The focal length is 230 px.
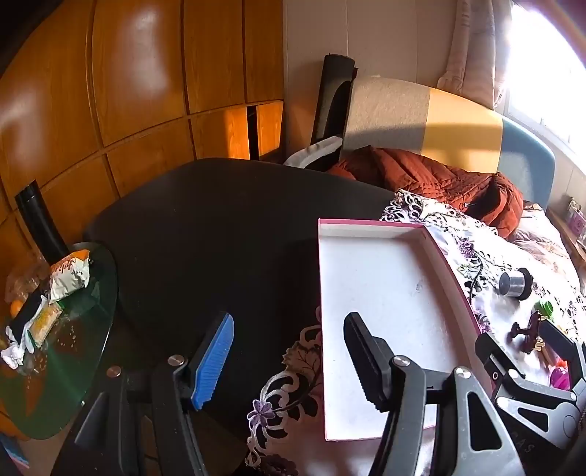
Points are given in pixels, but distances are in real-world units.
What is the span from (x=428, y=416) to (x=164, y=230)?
505 millimetres

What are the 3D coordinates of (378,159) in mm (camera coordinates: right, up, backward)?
(340, 363, -744)

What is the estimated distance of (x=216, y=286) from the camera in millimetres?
291

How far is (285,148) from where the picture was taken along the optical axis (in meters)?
1.424

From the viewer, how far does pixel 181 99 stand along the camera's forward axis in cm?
66.6

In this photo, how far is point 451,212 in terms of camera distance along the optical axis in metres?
0.406

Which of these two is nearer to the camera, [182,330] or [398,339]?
[398,339]

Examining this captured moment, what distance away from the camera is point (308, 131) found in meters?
1.271

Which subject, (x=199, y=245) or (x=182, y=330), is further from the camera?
(x=199, y=245)

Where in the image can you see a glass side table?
(73,385)

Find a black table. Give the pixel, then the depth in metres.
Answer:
(220, 227), 0.395 metres

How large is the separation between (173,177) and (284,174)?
1.178 ft

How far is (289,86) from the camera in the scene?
3.794 ft

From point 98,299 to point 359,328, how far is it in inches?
15.67

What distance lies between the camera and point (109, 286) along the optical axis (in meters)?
0.296

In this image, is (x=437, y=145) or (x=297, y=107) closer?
(x=437, y=145)

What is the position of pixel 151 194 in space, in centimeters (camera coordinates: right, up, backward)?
(-38.7, 17.4, -53.8)

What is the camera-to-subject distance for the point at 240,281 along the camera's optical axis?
298 millimetres

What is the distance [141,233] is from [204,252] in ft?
0.608
